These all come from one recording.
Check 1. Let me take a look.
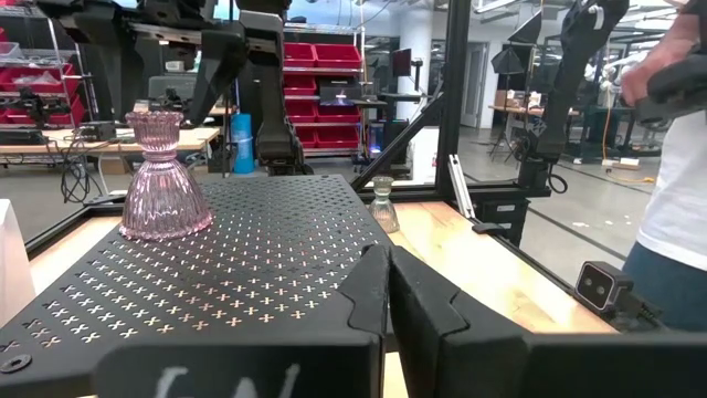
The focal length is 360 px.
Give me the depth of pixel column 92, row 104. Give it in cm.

410.8 cm

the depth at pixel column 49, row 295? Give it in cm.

19.4 cm

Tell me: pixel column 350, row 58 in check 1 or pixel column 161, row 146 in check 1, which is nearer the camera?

pixel column 161, row 146 in check 1

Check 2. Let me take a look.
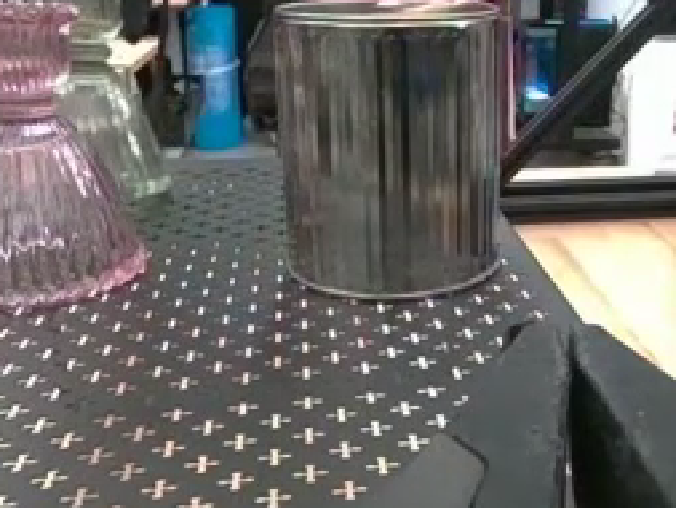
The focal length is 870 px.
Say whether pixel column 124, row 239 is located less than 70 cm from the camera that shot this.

yes

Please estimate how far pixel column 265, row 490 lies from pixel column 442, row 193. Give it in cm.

11.6 cm

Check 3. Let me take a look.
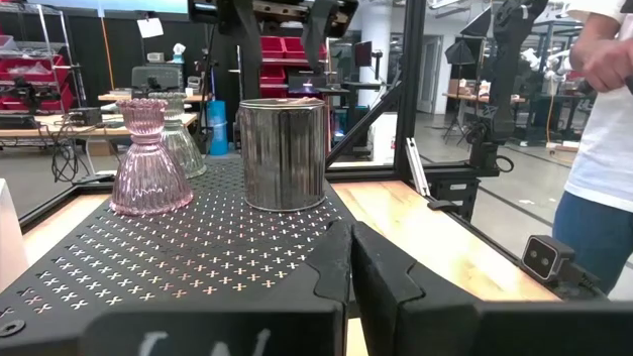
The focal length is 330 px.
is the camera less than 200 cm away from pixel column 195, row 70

no

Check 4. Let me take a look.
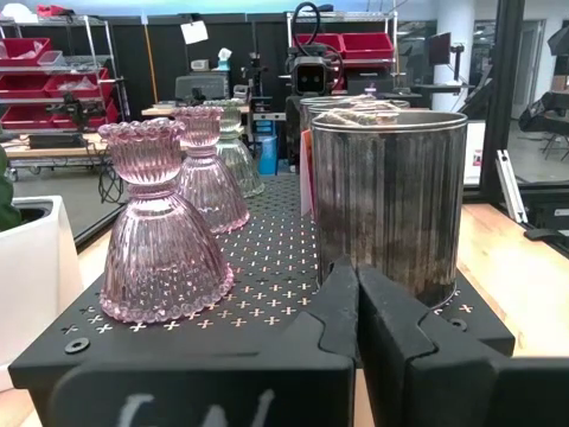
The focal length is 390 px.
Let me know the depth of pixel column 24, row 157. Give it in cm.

338.0 cm

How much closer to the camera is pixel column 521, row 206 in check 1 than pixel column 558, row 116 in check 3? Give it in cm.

371.5 cm

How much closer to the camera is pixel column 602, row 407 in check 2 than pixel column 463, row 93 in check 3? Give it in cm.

473.3 cm

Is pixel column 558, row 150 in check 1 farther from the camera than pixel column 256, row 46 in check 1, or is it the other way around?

pixel column 558, row 150 in check 1

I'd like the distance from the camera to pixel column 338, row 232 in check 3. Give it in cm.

9.4 cm

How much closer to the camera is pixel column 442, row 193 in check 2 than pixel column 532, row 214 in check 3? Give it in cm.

229.5 cm

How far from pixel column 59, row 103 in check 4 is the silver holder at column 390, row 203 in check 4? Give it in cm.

427.8 cm

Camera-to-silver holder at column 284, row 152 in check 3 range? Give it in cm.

26.5 cm

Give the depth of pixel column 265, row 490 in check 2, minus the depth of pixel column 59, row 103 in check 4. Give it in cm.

-355.5 cm

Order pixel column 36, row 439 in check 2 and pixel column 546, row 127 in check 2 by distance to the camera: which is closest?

pixel column 36, row 439 in check 2

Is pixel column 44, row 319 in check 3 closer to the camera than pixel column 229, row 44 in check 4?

yes

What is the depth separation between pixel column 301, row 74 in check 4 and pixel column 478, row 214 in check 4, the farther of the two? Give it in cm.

11.2 cm

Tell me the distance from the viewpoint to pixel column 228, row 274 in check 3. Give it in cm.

19.2 cm

